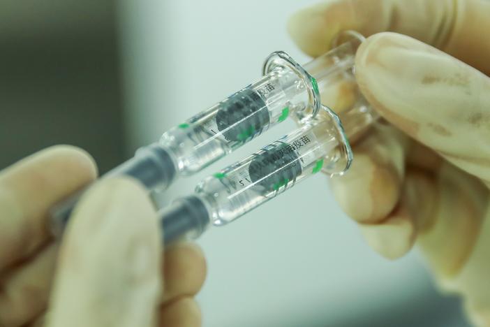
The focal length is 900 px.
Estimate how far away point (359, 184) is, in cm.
24.0
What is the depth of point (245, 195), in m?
0.204
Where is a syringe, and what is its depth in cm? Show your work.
Position in the image: (234, 120)
Endpoints: (54, 221), (361, 40)
Apparent size = sqrt((361 - 54)^2 + (221 - 40)^2) = 356 px
Real size: about 8.3 cm
Depth = focal length * real size / apparent size = 900 * 8.3 / 356 = 21.0 cm
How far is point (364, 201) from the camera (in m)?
0.241
